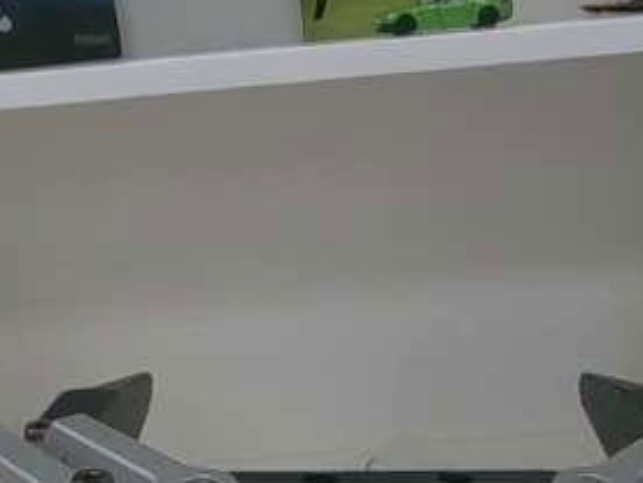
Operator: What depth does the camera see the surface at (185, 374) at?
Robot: 76.6 centimetres
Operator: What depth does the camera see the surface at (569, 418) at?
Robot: 77.8 centimetres
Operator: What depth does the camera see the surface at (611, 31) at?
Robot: 46.7 centimetres
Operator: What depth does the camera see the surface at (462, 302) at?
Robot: 75.2 centimetres
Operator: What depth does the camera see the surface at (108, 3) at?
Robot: 67.4 centimetres
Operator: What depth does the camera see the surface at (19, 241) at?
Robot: 74.0 centimetres
